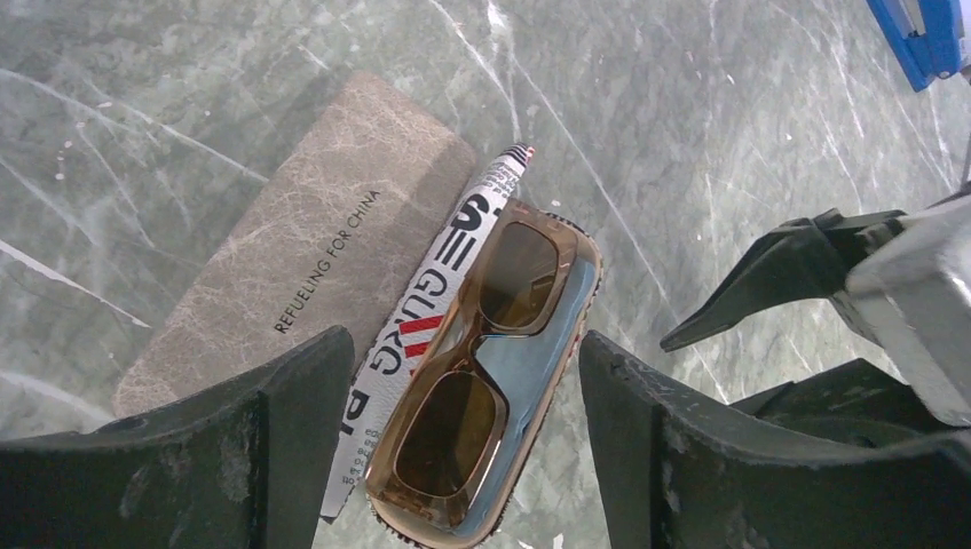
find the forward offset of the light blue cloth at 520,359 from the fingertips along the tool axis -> Roughly 3.2 cm.
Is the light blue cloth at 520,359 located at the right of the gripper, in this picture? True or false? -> True.
